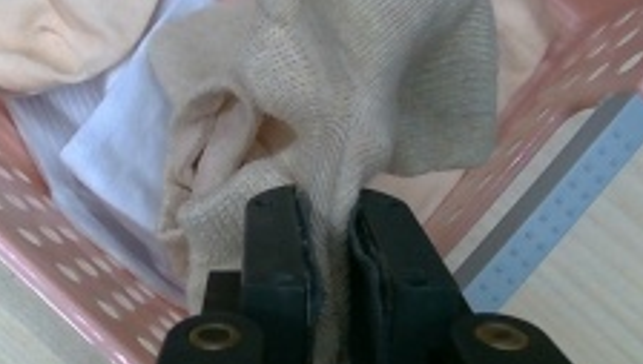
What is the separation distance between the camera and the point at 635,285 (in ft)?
0.840

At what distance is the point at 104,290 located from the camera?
0.587 feet

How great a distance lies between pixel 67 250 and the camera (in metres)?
0.183

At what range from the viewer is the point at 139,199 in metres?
0.210

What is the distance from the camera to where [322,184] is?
0.100 meters

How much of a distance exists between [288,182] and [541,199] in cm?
8.3

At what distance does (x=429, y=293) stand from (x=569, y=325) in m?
0.198

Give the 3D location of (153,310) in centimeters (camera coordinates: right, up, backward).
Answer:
(-5.5, -4.2, -19.9)

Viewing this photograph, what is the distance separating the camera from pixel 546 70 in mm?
250

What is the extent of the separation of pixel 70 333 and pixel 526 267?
0.168m

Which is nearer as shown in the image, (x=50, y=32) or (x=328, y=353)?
(x=328, y=353)

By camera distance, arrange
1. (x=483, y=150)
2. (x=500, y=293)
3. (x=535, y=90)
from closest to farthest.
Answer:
(x=483, y=150) < (x=500, y=293) < (x=535, y=90)

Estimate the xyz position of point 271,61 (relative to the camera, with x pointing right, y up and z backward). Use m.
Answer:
(-0.009, 0.021, -0.108)

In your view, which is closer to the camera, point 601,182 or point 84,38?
point 601,182

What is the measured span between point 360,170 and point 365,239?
11 mm

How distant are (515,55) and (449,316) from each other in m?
0.192

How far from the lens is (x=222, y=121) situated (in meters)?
0.171

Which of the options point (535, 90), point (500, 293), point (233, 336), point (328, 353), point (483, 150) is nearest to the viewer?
point (233, 336)

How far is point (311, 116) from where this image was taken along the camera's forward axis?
107 millimetres

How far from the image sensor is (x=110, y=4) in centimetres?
21.8

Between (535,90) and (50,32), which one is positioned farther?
(535,90)

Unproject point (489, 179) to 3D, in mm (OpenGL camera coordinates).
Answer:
(55, 1, -213)
